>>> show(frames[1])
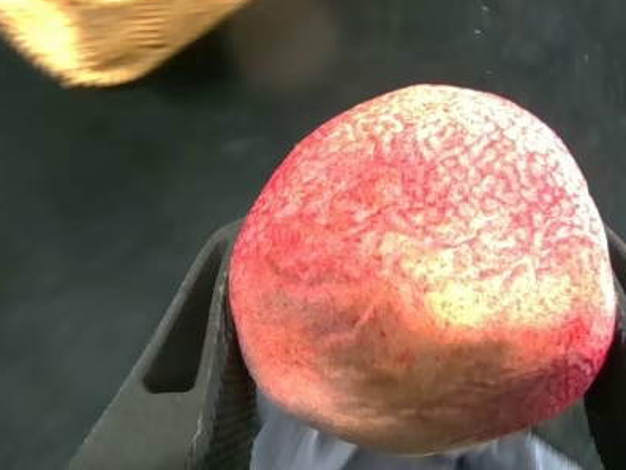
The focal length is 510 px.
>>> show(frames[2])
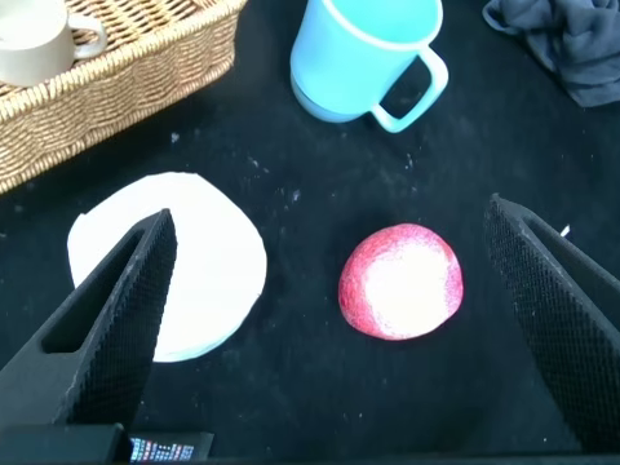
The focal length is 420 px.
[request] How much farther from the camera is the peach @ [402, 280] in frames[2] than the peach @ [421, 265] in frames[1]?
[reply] 157 mm.
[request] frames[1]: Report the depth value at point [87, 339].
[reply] 194 mm.
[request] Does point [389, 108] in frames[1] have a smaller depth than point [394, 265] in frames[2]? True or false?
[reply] True.
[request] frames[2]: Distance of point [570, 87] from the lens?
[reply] 397 mm.
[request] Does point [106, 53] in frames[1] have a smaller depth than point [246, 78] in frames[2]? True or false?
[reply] True.
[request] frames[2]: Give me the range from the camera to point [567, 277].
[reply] 90 mm.
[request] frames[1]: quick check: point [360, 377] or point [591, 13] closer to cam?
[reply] Point [360, 377].
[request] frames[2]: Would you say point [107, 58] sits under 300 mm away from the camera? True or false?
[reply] True.
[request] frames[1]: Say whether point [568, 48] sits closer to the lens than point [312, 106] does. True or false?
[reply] False.
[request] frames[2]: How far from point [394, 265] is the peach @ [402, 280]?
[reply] 9 mm.
